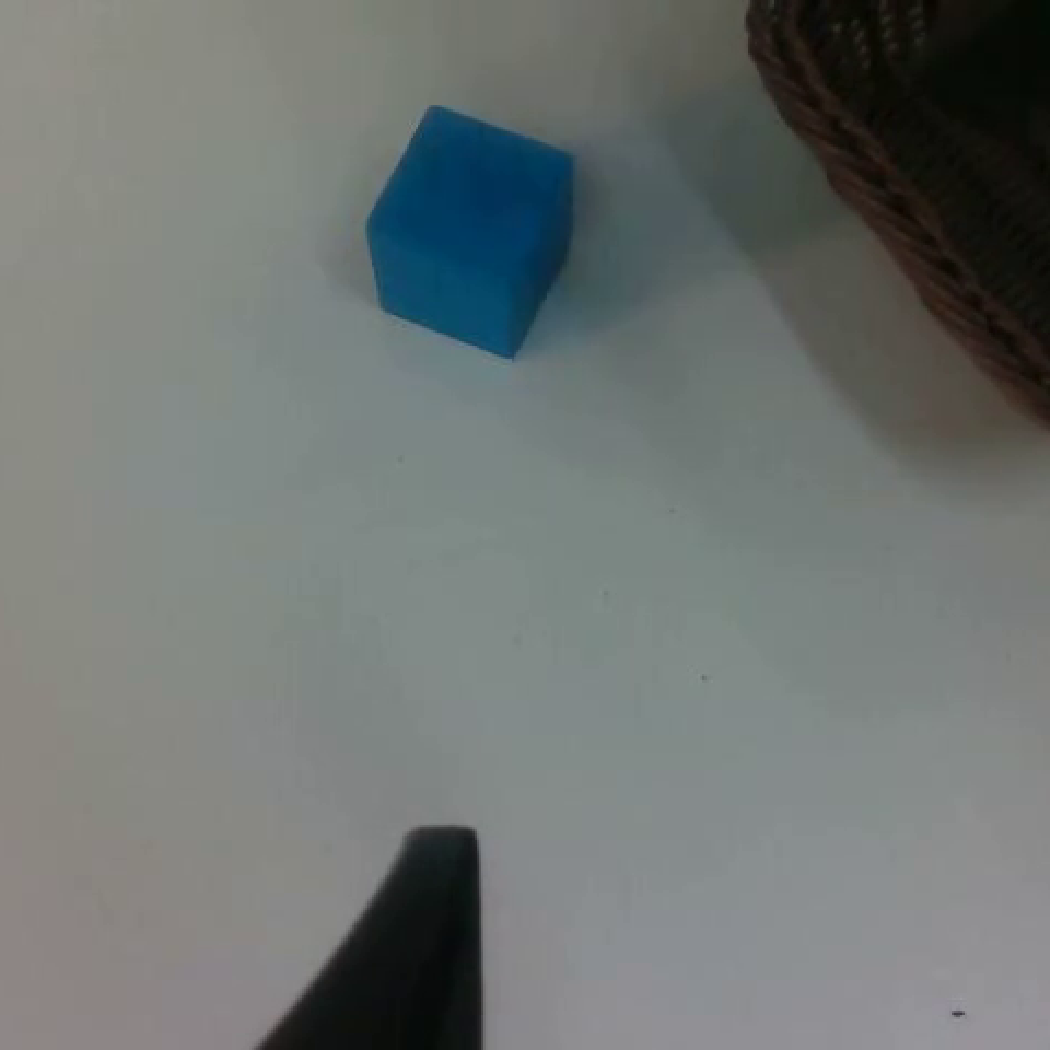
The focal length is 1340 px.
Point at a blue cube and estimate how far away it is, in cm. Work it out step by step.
Location: (471, 219)
Edge pixels: (432, 329), (506, 133)
Span in the image = √((506 - 432)² + (329 - 133)²) = 210 px
Physical span ≈ 6.6 cm
Distance = focal length · physical span / span in the image = 1340 · 6.6 / 210 = 42.1 cm
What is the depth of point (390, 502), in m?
0.43
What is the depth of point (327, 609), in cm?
41.4
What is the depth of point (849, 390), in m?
0.44
